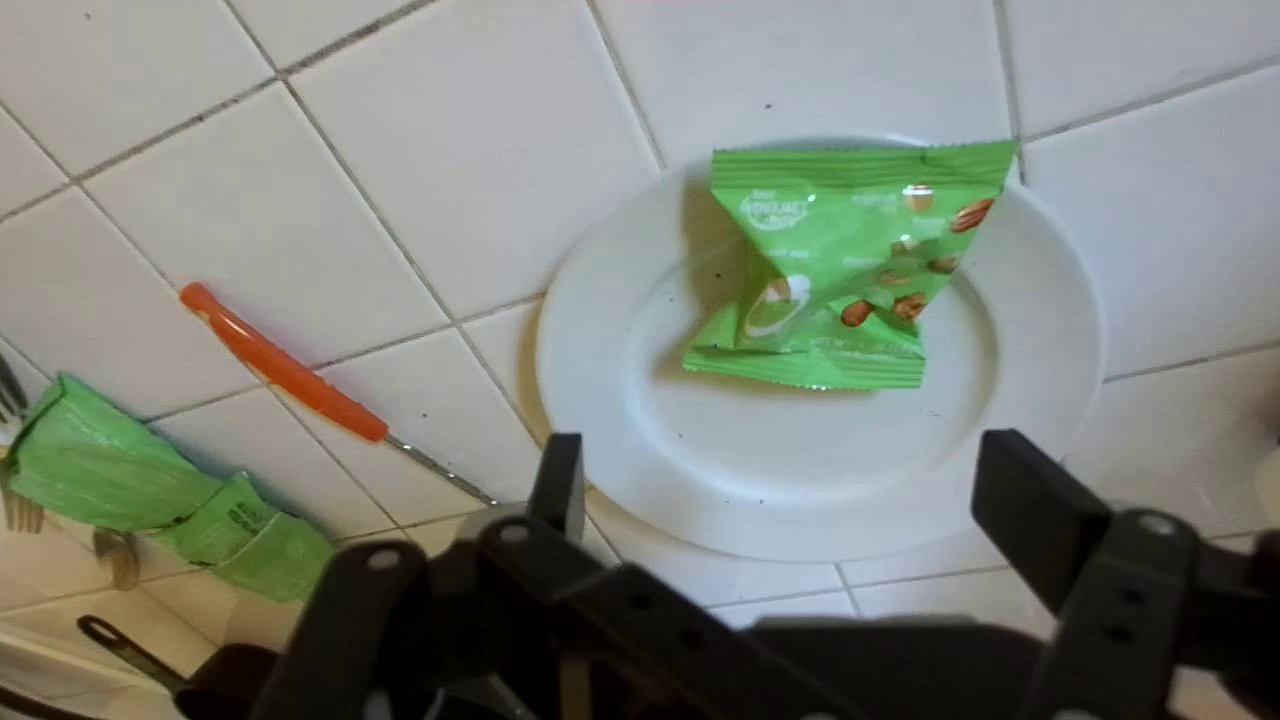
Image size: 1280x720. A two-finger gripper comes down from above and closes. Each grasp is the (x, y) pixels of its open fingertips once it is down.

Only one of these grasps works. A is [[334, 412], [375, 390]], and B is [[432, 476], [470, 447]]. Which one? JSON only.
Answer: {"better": "A", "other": "off_balance"}

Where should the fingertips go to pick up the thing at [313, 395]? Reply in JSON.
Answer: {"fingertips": [[312, 417], [361, 354]]}

